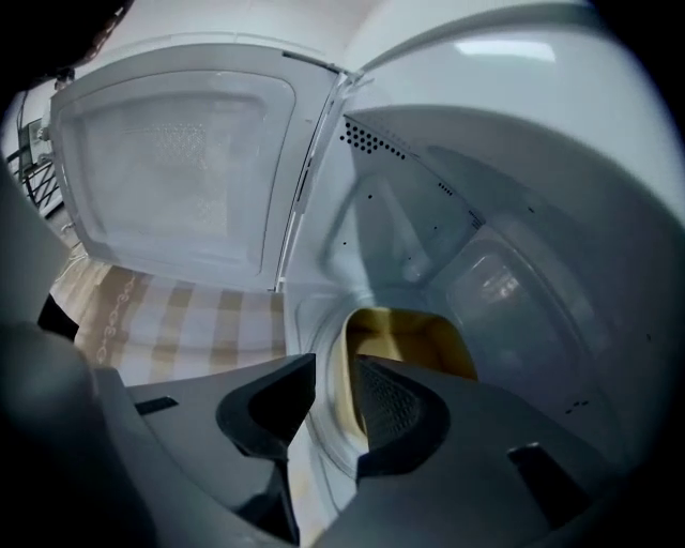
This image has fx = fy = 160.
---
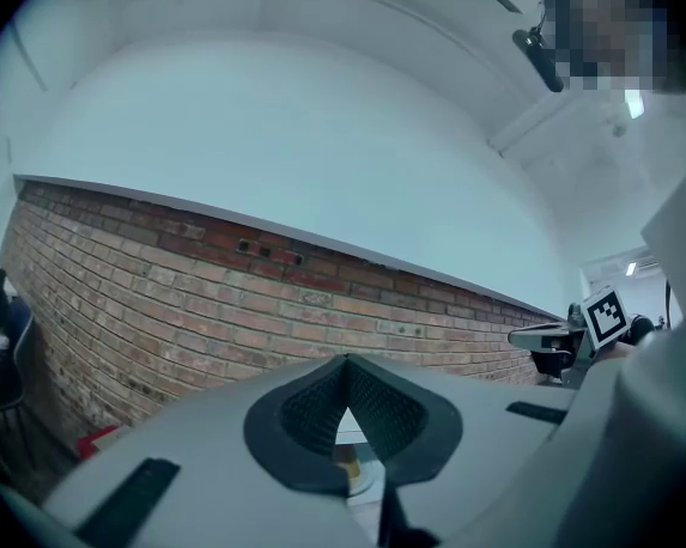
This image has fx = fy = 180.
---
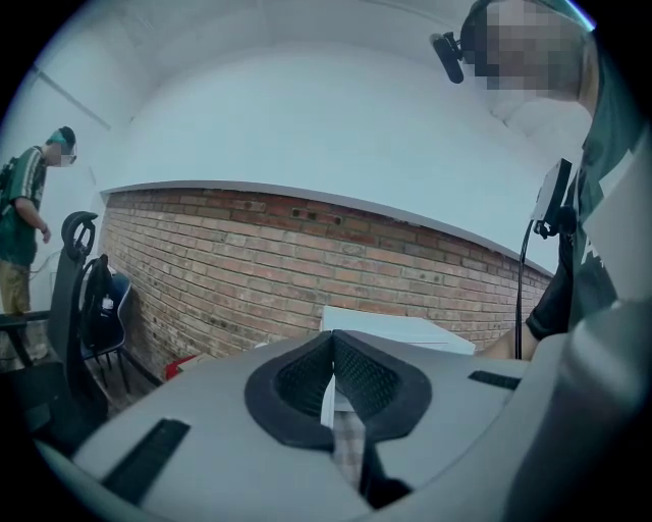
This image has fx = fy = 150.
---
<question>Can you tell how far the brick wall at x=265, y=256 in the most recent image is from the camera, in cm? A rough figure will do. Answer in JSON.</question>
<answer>{"value_cm": 67}</answer>
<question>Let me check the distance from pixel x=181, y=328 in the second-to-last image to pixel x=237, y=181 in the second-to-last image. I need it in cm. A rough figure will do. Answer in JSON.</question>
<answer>{"value_cm": 51}</answer>
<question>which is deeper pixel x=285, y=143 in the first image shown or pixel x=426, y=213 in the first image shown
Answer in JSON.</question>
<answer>{"value": "pixel x=426, y=213 in the first image shown"}</answer>
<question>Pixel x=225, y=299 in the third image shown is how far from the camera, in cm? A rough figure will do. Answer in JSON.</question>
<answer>{"value_cm": 65}</answer>
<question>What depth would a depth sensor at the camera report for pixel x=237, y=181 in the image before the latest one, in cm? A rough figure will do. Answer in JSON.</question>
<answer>{"value_cm": 46}</answer>
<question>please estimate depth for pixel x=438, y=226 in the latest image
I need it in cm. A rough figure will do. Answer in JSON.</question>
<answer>{"value_cm": 61}</answer>
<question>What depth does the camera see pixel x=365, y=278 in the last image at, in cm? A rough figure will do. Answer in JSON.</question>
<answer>{"value_cm": 67}</answer>
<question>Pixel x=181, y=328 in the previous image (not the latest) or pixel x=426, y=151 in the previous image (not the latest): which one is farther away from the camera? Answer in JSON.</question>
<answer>{"value": "pixel x=426, y=151 in the previous image (not the latest)"}</answer>
